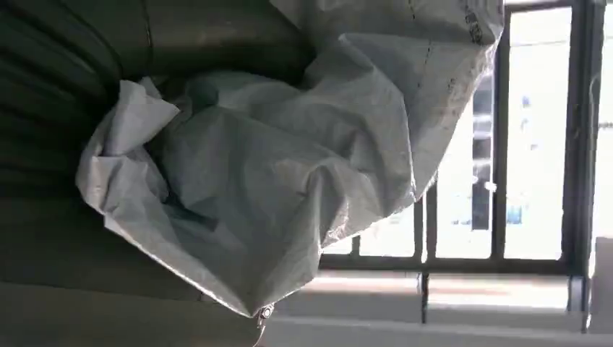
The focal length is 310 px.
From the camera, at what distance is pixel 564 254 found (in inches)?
96.02

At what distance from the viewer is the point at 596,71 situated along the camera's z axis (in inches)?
90.42

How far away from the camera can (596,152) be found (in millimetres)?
2325

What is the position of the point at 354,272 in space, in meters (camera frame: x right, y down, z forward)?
(0.418, 0.851, 2.755)

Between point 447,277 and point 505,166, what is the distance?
102.7 cm

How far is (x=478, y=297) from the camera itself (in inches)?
101.93

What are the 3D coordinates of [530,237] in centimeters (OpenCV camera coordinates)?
(179.1, 49.7, 248.7)

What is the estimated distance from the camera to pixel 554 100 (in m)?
2.418

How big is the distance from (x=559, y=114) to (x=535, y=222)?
865 mm

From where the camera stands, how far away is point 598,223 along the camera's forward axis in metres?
2.338

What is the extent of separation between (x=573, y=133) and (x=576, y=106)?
0.671ft

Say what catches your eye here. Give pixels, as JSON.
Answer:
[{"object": "crumpled grey parcel", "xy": [289, 174]}]

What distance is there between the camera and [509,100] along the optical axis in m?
2.479

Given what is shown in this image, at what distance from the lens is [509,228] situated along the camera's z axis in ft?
8.248

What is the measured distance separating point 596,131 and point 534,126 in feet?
1.295
